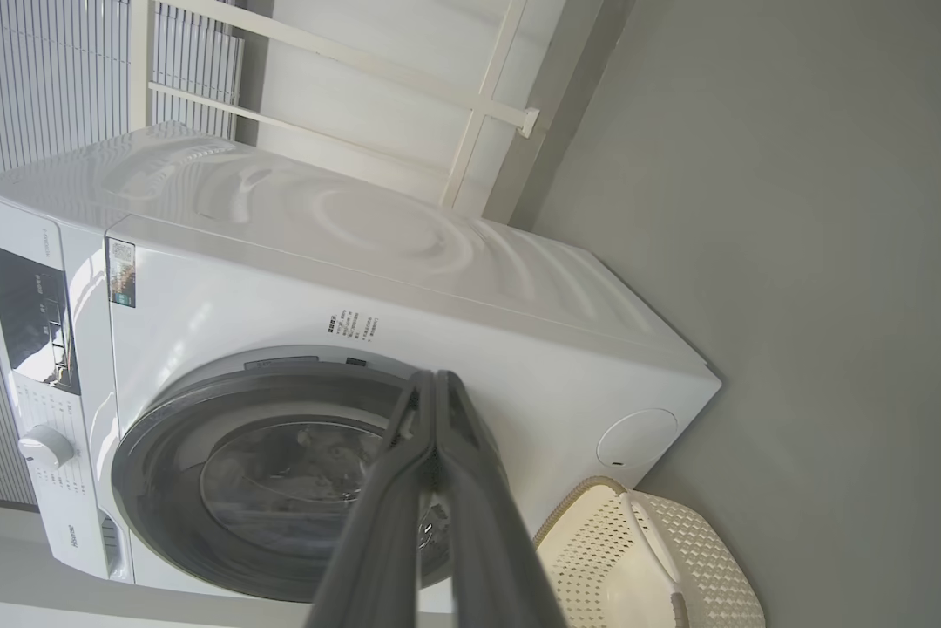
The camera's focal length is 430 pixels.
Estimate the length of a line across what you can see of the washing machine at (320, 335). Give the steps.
Actual span: about 93.0 cm
Edges: (18, 430), (586, 252)
Apparent span = sqrt((586 - 18)^2 + (430 - 252)^2) = 595 px
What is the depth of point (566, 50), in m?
1.08
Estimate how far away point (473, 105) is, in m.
1.18
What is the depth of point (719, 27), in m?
0.68
